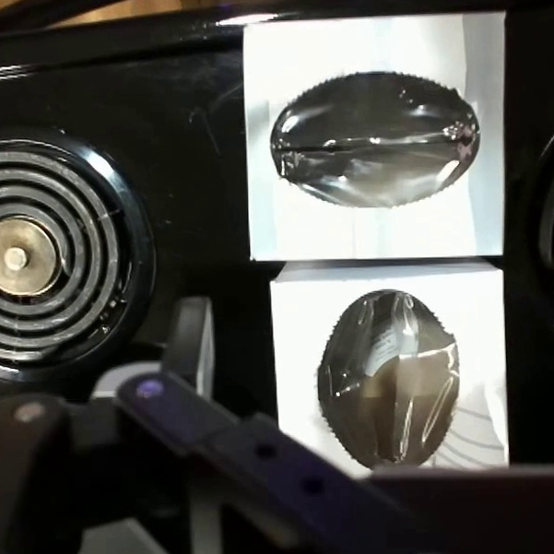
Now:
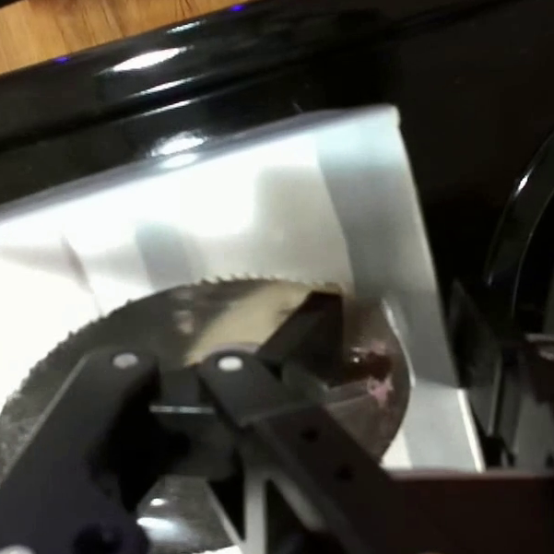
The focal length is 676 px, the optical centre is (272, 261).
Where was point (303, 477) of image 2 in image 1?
on the gripper
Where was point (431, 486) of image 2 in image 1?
on the gripper
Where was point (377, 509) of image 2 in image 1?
on the gripper
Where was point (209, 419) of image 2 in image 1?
on the gripper
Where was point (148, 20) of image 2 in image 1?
hidden
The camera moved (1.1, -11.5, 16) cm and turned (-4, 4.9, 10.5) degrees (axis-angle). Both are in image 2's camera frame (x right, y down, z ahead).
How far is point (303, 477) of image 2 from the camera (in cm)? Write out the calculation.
Match in image 1: it moves with the camera, so can't triangulate
Estimated depth ≈ 8.7 cm
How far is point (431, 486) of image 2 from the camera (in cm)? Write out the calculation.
Match in image 1: it moves with the camera, so can't triangulate
Estimated depth ≈ 9.4 cm
